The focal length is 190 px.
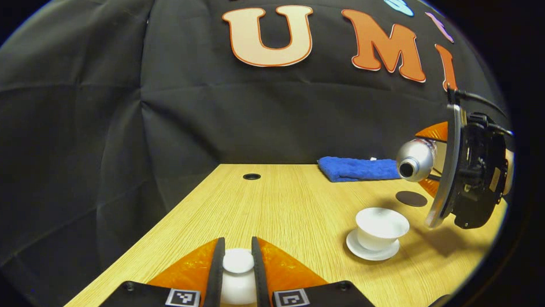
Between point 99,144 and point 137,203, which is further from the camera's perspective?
point 137,203

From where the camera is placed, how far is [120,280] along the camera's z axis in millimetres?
109

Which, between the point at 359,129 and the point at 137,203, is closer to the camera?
the point at 137,203

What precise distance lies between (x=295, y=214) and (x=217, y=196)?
200 millimetres

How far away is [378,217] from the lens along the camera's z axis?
21.1 centimetres

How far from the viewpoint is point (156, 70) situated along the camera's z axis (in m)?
0.518

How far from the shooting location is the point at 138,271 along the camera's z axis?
0.138 metres

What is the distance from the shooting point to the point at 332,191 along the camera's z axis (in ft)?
1.504

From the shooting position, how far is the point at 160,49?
19.48 inches

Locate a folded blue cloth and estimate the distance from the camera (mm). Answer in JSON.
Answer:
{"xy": [358, 169], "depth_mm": 546}

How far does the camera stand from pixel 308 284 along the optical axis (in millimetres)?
73

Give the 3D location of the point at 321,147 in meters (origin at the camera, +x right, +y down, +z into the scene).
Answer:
(0.180, -0.028, 0.658)

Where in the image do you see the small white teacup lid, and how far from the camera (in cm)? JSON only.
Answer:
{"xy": [238, 281], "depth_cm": 8.6}

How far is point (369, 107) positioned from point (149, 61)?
822 millimetres

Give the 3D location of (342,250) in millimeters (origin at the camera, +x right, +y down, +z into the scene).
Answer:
(111, 154, 225)

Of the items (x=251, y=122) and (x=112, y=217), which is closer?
(x=112, y=217)

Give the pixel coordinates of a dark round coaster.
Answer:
(410, 199)

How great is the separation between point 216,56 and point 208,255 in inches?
26.05

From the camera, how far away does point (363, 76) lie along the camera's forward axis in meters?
0.551

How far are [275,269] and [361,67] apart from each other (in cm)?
69.4
